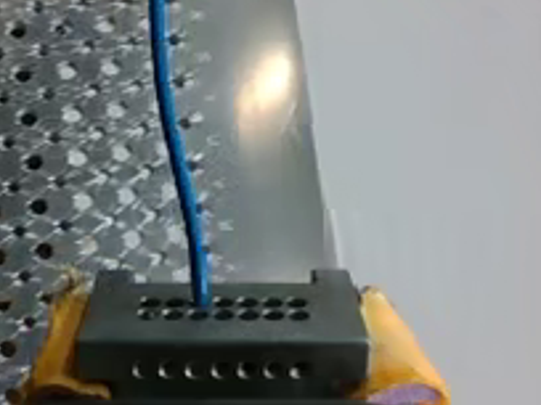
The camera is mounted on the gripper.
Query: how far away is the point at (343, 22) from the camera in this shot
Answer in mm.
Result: 401 mm
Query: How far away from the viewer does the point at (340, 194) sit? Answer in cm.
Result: 38.9 cm
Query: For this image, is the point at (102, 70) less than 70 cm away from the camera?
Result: yes
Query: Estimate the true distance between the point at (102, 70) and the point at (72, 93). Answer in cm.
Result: 1.8 cm
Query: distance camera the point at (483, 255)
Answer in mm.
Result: 406 mm
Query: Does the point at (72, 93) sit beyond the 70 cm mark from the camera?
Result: no
